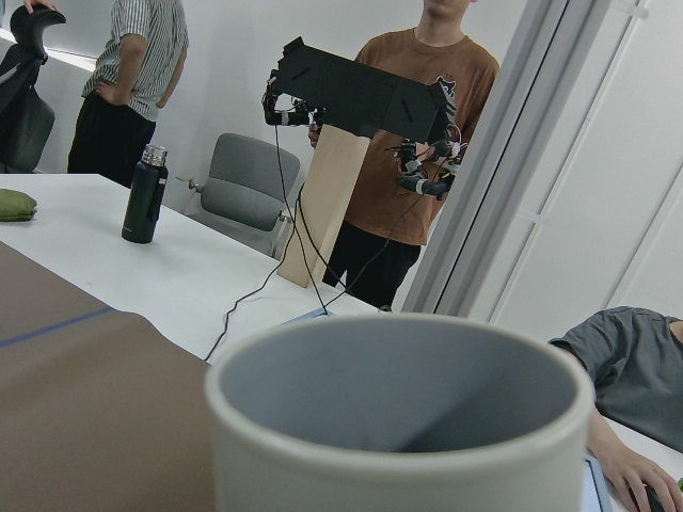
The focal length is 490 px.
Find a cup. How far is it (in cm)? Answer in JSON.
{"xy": [411, 411], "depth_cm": 15.4}
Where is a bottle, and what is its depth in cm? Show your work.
Pixel: (151, 176)
Edge pixels: (135, 242), (157, 146)
Apparent size = √((157 − 135)² + (242 − 146)²) = 98 px
Actual size ≈ 22.8 cm
Depth = focal length × actual size / apparent size = 490 × 22.8 / 98 = 114.0 cm
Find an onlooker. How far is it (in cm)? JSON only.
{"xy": [139, 69], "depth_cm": 192.2}
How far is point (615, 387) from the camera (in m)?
1.141
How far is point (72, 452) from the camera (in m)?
0.433
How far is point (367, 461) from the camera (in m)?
0.082
